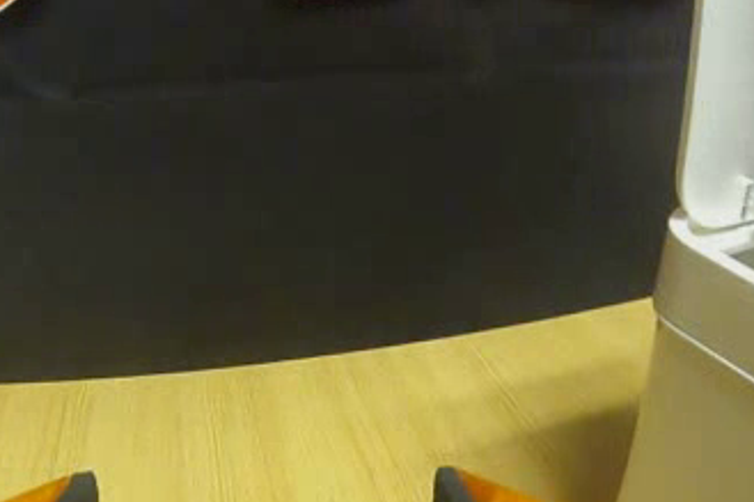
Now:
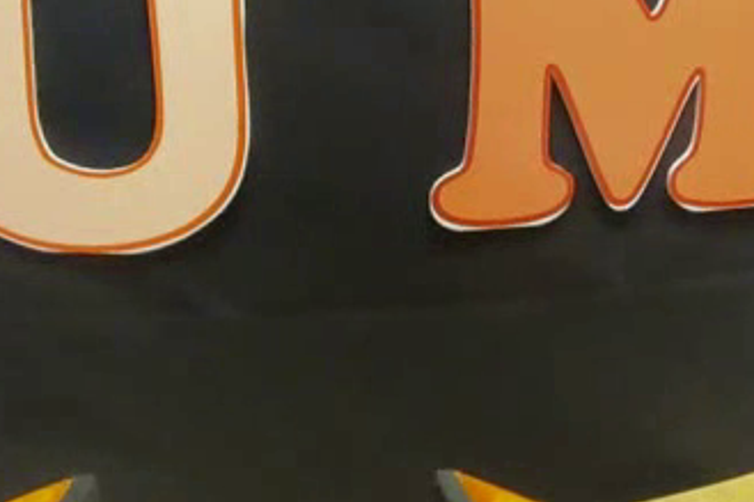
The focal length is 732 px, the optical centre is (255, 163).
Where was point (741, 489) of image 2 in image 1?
[640, 304]
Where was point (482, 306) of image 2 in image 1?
[329, 83]
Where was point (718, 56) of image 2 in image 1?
out of view
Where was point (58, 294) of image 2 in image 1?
out of view
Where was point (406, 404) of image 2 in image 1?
[254, 195]
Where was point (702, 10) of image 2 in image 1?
out of view
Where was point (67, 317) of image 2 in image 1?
out of view
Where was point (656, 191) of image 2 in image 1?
out of view
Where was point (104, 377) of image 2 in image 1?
out of view
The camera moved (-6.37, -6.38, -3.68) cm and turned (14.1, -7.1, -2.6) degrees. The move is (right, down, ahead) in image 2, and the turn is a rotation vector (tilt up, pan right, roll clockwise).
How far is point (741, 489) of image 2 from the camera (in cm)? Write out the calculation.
Same point in image 1: (640, 304)
Lens distortion: too large to triangulate
Depth by eye ≈ 58.9 cm
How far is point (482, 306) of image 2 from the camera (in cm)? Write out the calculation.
Same point in image 1: (329, 83)
Lens distortion: too large to triangulate
Depth by eye ≈ 57.8 cm
